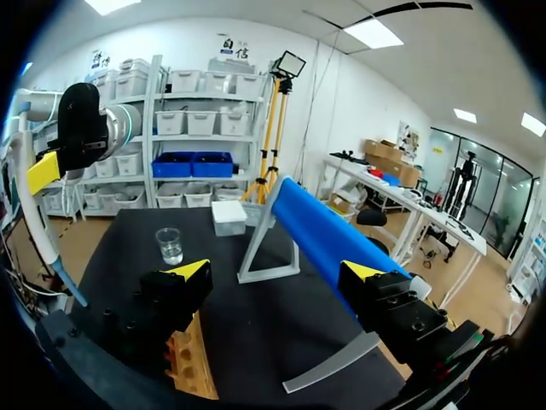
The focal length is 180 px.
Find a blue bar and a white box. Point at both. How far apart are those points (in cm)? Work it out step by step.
Blue bar: at (310, 225), depth ≈ 23.5 cm
White box: at (229, 215), depth ≈ 56.9 cm
Offset in the image plane ≈ 19.8 cm
Depth offset = 56.9 - 23.5 = 33.4 cm
Straight-line distance = √(offset in the image plane² + depth offset²) = √(19.8² + 33.4²) = 38.8 cm
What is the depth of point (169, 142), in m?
1.875
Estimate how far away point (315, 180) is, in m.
2.929
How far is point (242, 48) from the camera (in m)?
1.671
